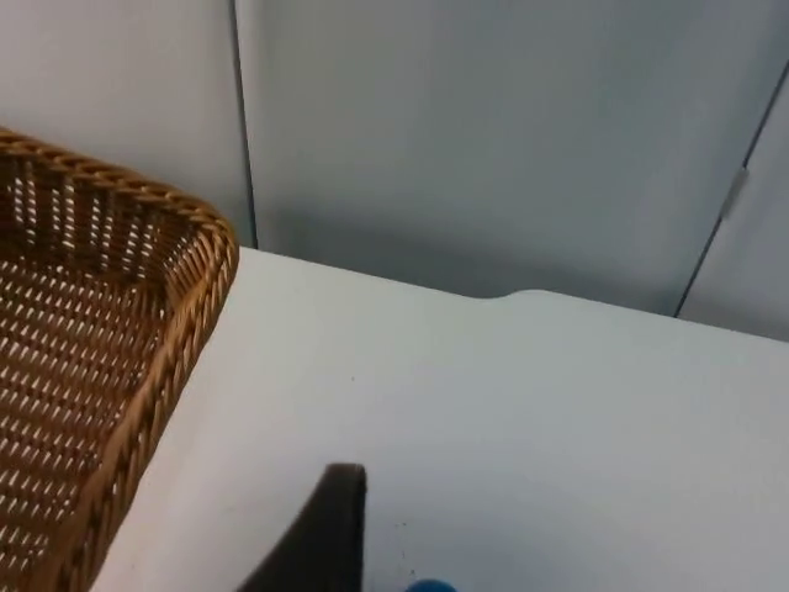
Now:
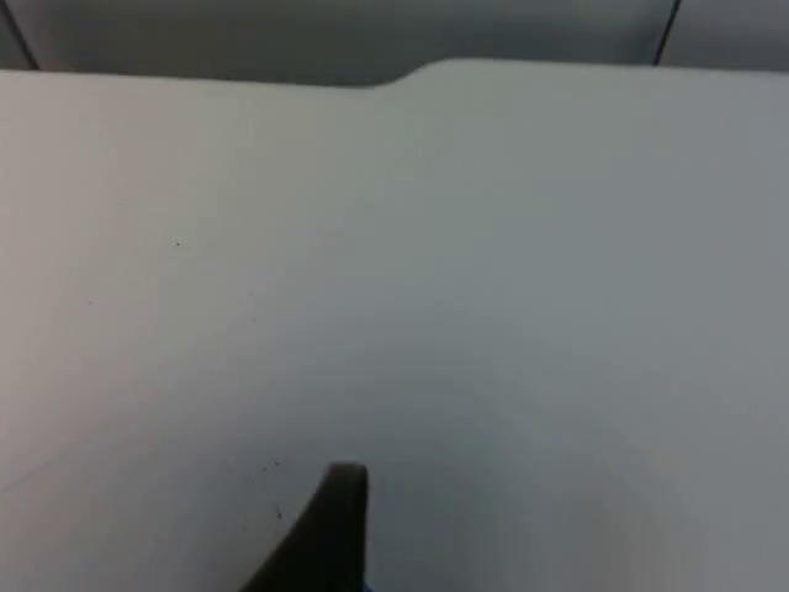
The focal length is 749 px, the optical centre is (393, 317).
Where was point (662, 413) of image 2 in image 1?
[655, 538]
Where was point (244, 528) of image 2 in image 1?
[382, 557]
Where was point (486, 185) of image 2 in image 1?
[552, 374]
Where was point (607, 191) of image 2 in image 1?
[633, 392]
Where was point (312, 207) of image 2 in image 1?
[437, 369]
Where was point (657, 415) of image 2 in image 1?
[652, 538]
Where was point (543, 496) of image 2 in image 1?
[572, 574]
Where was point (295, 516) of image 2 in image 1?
[414, 556]
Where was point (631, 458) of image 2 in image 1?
[632, 562]
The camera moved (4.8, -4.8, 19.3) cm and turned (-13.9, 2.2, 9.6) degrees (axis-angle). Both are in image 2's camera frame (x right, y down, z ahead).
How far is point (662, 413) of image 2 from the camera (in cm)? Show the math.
Match in image 1: (655, 538)
Lens distortion: small
With the camera's turn undone = (655, 538) rotated by (13.9, -2.2, -9.6) degrees = (632, 308)
Shift in y = 308 - 413 = -105 px
Pixels from centre = 308 - 317 = -9 px
Depth = (focal length · move down - pixels from centre · move ahead) / shift = (749 · (-4.8) - (-9) · 19.3) / (-105) = (-3595.2 - (-173.7)) / (-105) = -3421.5 / (-105) = 32.6 cm
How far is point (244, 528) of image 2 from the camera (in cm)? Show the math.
Match in image 1: (382, 557)
Lens distortion: small
With the camera's turn undone = (382, 557) rotated by (13.9, -2.2, -9.6) degrees = (378, 369)
Shift in y = 369 - 528 = -159 px
Pixels from centre = 369 - 317 = 52 px
Depth = (focal length · move down - pixels from centre · move ahead) / shift = (749 · (-4.8) - 52 · 19.3) / (-159) = (-3595.2 - 1003.6) / (-159) = -4598.8 / (-159) = 28.9 cm
